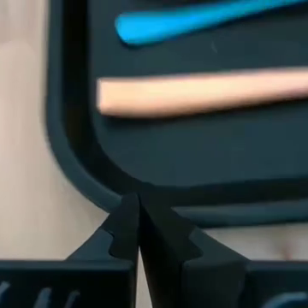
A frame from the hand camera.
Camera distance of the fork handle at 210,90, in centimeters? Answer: The depth is 15.6 centimeters.
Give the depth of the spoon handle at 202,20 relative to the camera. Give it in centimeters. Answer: The camera is 17.7 centimeters from the spoon handle at 202,20.
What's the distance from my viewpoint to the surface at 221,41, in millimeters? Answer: Close to 173 millimeters.
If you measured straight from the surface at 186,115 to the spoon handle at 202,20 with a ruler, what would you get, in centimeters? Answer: Somewhere around 6.3 centimeters.
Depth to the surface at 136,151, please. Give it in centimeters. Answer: Looks like 15.8 centimeters.
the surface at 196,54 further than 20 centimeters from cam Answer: no
